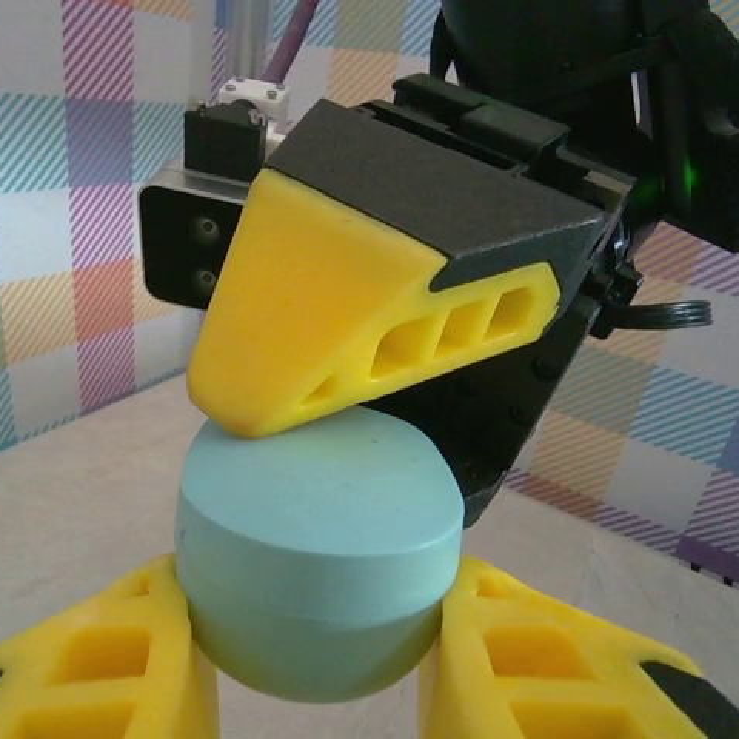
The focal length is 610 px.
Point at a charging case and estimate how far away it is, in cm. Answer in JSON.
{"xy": [314, 539], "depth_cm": 6.8}
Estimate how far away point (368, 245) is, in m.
0.09
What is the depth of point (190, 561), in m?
0.07
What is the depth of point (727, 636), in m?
0.51
